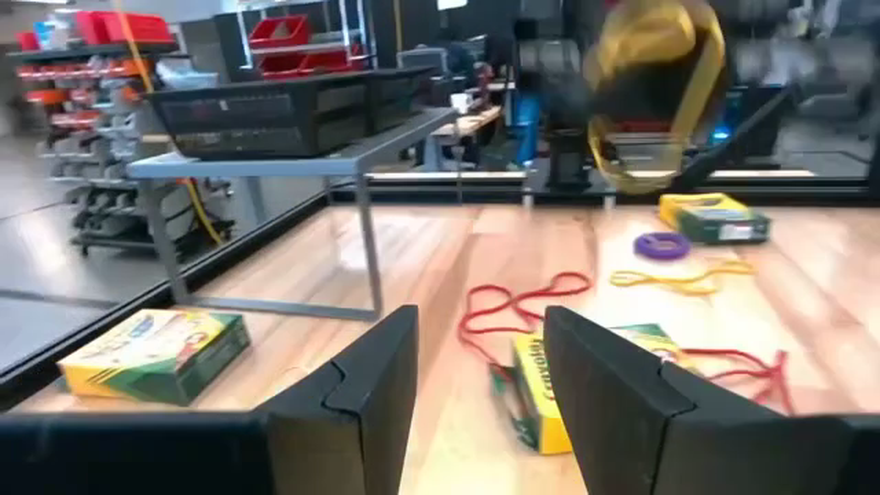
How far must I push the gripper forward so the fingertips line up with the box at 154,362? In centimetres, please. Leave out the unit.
15.3
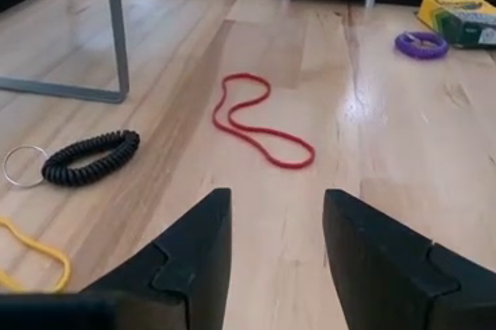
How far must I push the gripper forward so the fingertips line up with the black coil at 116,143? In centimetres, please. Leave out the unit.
16.2
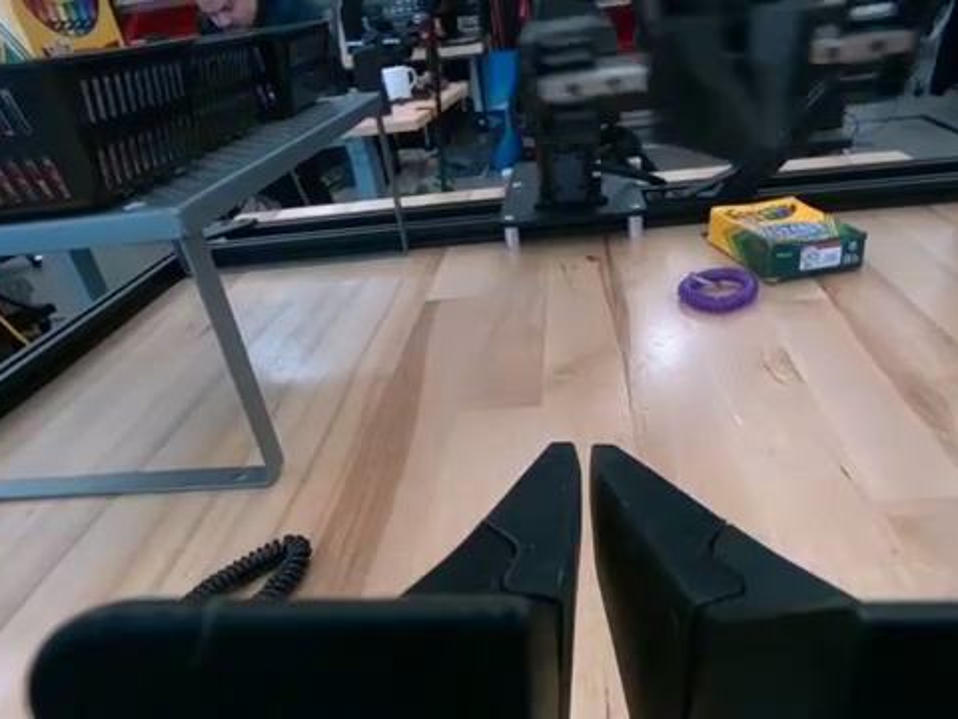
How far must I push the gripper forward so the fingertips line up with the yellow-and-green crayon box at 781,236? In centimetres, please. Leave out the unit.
35.4
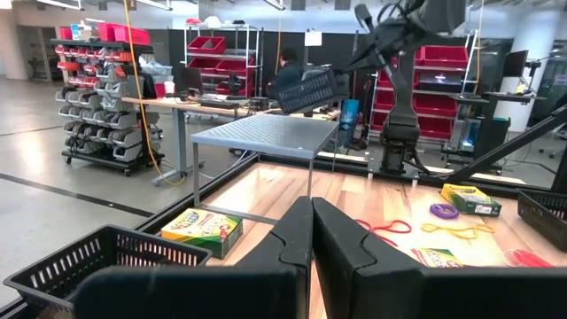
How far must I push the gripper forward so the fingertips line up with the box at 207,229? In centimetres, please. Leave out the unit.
25.6
